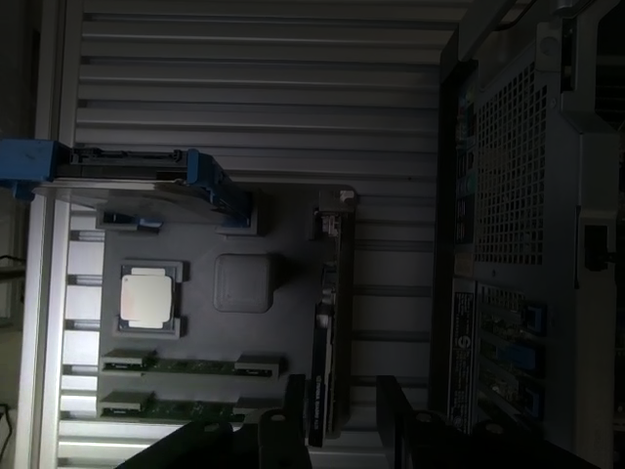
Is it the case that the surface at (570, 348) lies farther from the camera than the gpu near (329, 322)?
No.
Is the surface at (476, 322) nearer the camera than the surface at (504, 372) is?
No.
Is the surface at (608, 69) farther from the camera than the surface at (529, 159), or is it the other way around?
The surface at (608, 69).
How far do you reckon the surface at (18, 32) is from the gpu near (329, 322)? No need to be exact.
1358 mm.
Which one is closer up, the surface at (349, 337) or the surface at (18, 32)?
The surface at (349, 337).
